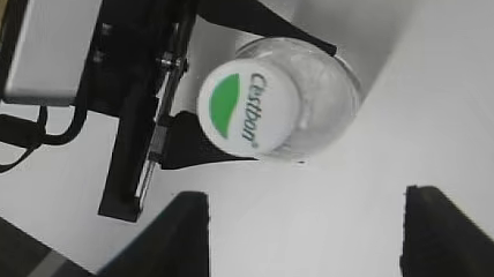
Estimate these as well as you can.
(1) How wide is the cap, so I know how far to open the claw? Answer in a sentence.
Solution: I'd estimate 3.4cm.
(2) Give the 3D distance separating the cap seen at x=248, y=104 and the bottle seen at x=279, y=102. Tell me briefly.
Solution: Somewhere around 1.0cm.
